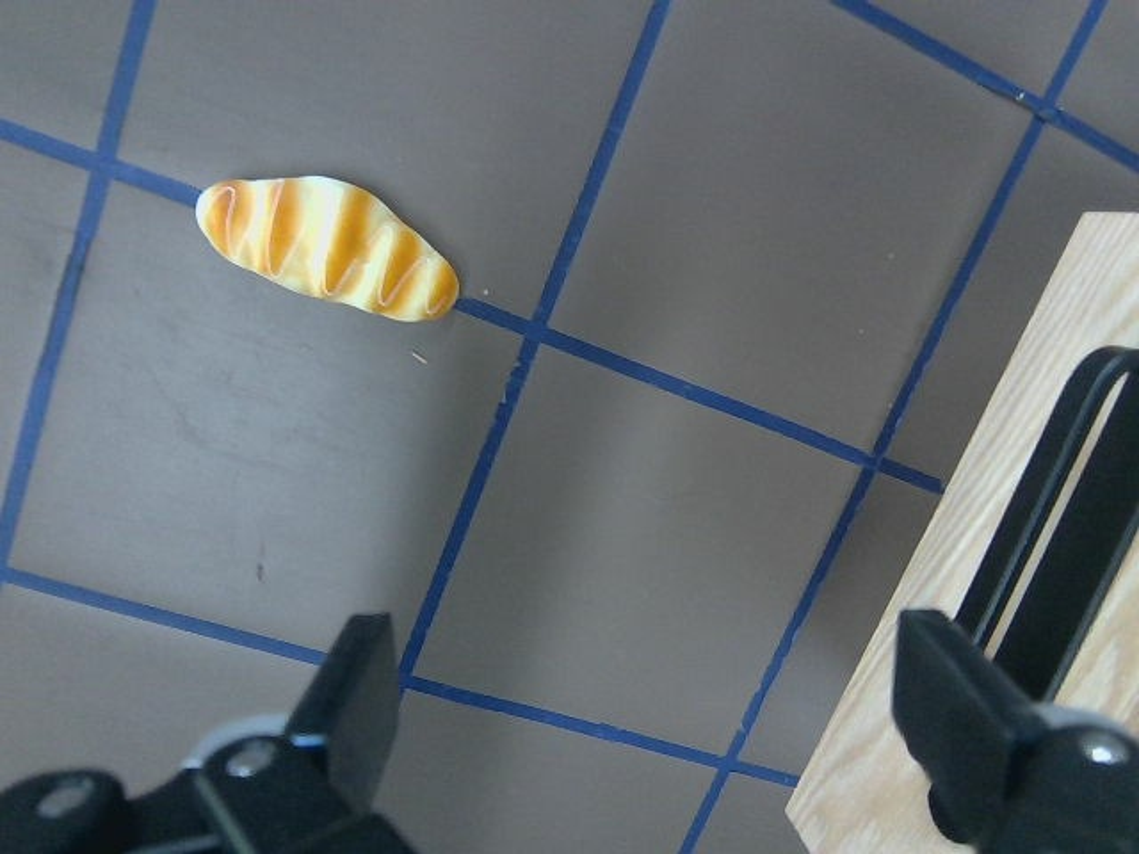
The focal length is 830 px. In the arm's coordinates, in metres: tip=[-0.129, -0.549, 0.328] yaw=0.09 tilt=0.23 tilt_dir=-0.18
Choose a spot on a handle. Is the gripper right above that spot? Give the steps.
Handle: at (1068, 516)
Spot straight below the gripper: (488, 344)
Gap right in the picture ~ 0.186 m
Gap up in the picture ~ -0.036 m
Picture right, in the arm's axes = (cos(yaw), sin(yaw)) = (cos(0.09), sin(0.09)) = (0.996, 0.090)
Picture up, in the arm's axes = (-sin(yaw), cos(yaw)) = (-0.090, 0.996)
Move = gap right * picture right + gap up * picture up = 0.186 * (0.996, 0.090) + (-0.036) * (-0.090, 0.996) = (0.188, -0.019) m
New position = tip + move = (-0.129, -0.549) + (0.188, -0.019) = (0.059, -0.568) m
Distance to move = sqrt(0.188**2 + (-0.019)**2) = 0.189 m
Lined up (within 0.02 m)? 0.189 >= 0.02, so no
